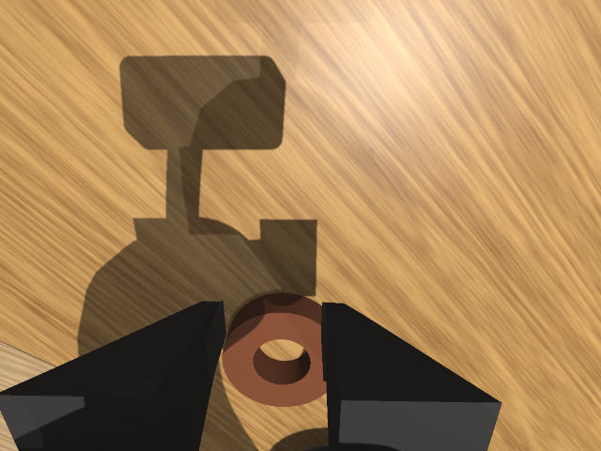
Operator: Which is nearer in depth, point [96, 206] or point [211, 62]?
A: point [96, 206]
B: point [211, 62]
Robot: B
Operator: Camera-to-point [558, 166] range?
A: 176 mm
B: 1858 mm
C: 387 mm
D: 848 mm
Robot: A
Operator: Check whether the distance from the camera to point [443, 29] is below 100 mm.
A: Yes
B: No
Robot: B
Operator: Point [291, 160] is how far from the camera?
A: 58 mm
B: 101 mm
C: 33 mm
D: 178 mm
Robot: D
